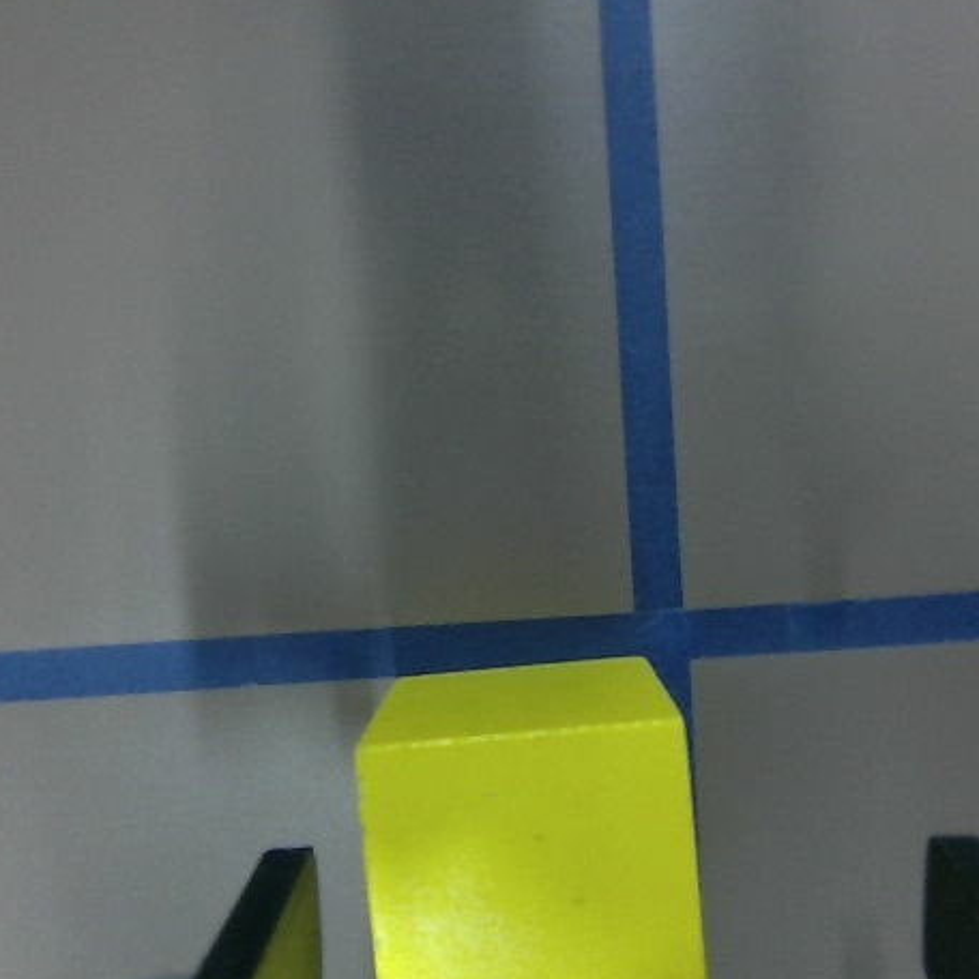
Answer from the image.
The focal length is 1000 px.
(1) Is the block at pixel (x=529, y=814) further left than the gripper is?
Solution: yes
